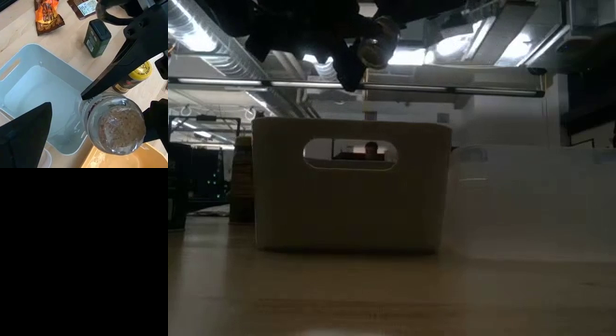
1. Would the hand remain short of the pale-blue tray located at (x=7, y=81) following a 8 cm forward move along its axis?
yes
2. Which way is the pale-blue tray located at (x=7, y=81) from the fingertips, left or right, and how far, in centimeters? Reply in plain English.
It comes to 17.0 cm to the left.
